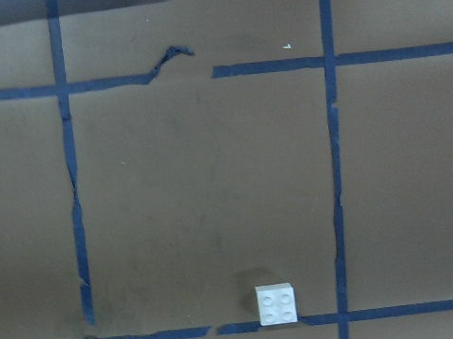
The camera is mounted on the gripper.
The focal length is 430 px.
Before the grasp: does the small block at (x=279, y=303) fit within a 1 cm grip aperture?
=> No
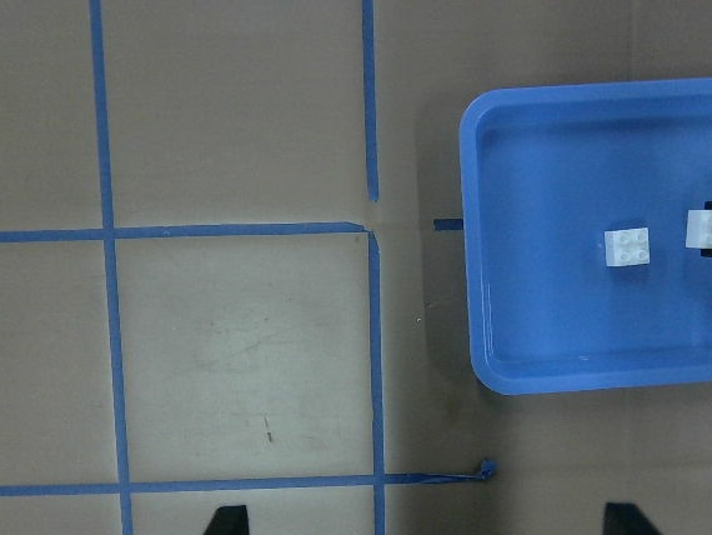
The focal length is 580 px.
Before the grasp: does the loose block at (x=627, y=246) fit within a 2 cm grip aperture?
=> No
